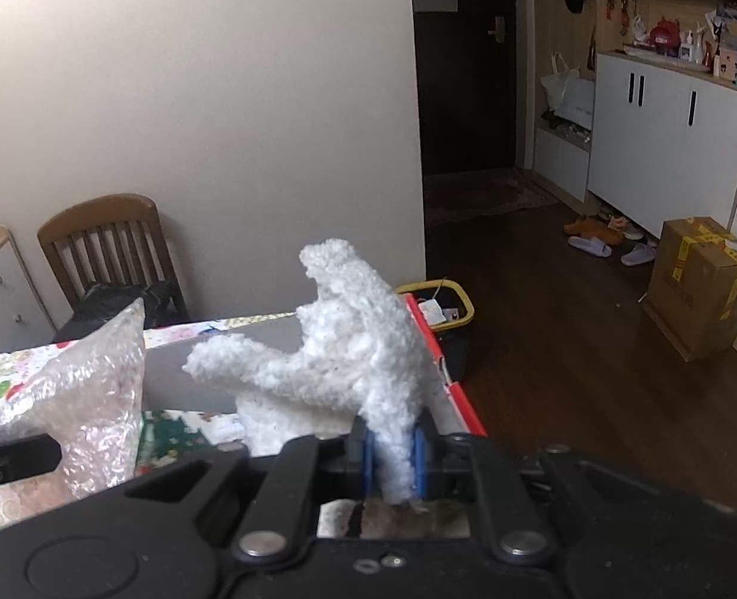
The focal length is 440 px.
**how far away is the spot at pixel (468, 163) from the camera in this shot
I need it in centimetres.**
289.8

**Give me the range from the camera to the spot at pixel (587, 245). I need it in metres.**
2.032

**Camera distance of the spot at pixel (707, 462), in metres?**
1.001

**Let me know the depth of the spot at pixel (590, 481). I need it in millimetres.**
76

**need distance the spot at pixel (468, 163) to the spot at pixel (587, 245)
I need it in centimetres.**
117.1

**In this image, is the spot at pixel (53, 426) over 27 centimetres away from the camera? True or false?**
false

